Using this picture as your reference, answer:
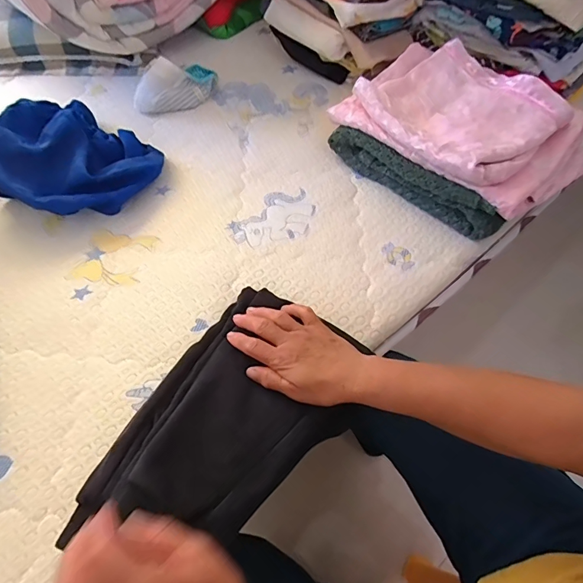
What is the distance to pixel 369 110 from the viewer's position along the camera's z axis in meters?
0.62

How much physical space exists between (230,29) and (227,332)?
2.539 feet

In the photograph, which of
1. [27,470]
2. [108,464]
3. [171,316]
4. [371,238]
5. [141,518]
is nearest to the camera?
[141,518]

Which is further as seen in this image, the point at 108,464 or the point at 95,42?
the point at 95,42

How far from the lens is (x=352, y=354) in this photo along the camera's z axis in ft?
1.47

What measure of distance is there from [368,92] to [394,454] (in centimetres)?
51.2

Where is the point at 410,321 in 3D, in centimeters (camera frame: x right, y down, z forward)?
(15.4, 3.9, 53.3)

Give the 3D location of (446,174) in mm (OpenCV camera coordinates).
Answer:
(211, -160, 564)

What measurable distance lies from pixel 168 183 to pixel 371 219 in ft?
1.09

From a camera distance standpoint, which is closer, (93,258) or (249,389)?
(249,389)

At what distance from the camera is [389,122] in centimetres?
59.3

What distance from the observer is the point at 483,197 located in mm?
542

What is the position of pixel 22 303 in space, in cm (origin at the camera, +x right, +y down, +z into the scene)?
(-37.1, 1.7, 55.9)

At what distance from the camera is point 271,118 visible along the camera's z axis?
2.475ft

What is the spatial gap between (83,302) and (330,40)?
0.61 metres

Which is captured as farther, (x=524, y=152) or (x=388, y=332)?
(x=524, y=152)

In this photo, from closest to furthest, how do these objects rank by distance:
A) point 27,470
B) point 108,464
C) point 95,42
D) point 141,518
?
point 141,518, point 108,464, point 27,470, point 95,42

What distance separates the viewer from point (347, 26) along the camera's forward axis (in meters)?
0.72

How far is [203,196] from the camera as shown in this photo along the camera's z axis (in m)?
0.66

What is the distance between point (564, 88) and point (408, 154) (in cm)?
34.3

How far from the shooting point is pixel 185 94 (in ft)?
2.54

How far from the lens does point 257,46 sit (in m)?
0.90

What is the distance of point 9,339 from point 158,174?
320mm
